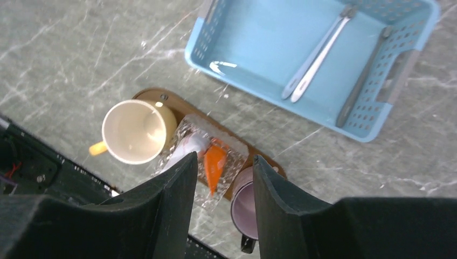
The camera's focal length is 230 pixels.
Prompt: Right or left: which way to slide the gripper toward the tray seen at (157, 94)?
Response: left

Prompt: How long is a straight line from the fingertips to the yellow mug? No need to be exact.
Response: 10in

Prompt: What depth does the camera see the light-blue basket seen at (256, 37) at? No need to be exact.
Response: 16in

Prompt: How far past the fingertips, in the pointing direction, is the tray seen at (157, 94)? No need to be exact.
Response: 8in

Prompt: Lateral offset direction of the light-blue basket relative to the TCP: left or right?
Response: right

